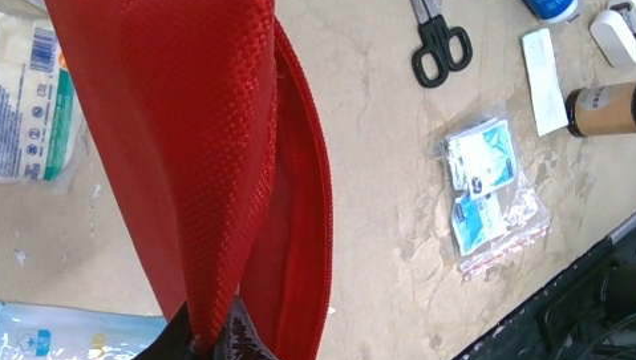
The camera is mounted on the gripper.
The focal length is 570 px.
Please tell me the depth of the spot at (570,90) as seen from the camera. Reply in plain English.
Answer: 558 mm or so.
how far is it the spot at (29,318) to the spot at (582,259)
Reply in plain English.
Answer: I'd say 493 mm.
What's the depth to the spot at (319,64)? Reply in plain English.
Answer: Maybe 398 mm.
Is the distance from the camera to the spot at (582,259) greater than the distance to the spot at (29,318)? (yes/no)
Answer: Yes
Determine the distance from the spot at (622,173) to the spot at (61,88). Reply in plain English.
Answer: Estimated: 544 mm.
